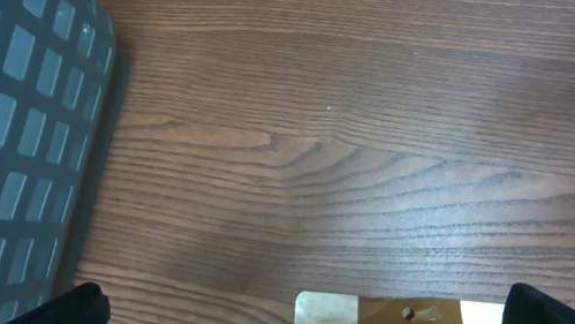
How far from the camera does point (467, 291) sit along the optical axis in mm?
252

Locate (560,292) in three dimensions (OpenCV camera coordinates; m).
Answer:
(0.186, 0.088, 0.243)

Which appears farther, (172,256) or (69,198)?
(172,256)

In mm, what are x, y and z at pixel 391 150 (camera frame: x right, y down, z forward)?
(79, -9, 281)

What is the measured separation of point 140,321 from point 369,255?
177 mm

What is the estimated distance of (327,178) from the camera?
0.929 ft

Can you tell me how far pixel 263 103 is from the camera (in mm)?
304

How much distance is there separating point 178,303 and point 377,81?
0.23 meters

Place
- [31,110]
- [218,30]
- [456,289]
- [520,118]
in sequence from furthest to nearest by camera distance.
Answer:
[218,30] → [520,118] → [456,289] → [31,110]

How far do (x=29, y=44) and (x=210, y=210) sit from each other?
15.3cm

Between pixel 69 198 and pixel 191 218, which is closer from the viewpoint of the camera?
pixel 69 198

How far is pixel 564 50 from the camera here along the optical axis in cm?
28.1

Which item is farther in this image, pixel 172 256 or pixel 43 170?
pixel 172 256

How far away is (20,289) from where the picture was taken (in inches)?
8.74

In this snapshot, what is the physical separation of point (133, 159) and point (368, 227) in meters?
0.20

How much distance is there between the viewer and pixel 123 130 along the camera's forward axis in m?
0.32

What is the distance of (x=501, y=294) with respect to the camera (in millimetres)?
248

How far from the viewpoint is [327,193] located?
281mm

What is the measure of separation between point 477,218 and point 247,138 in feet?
0.60

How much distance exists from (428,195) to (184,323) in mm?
201

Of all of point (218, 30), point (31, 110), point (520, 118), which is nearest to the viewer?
point (31, 110)

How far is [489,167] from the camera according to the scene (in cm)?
26.8

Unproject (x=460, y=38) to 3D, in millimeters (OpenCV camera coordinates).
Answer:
(137, -98, 294)
